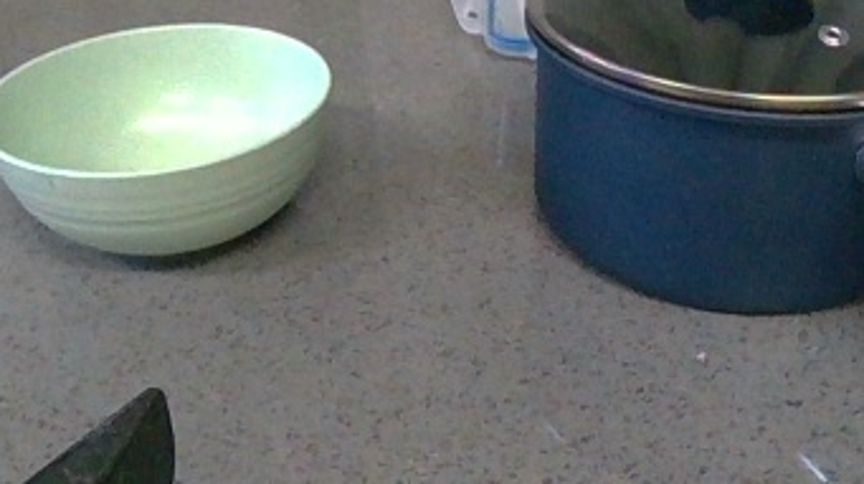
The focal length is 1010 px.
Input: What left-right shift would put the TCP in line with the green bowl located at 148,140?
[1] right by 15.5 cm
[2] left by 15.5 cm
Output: [2] left by 15.5 cm
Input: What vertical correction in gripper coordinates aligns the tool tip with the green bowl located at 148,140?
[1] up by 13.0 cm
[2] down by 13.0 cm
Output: [2] down by 13.0 cm
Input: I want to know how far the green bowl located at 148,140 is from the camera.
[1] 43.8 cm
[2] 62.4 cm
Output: [1] 43.8 cm
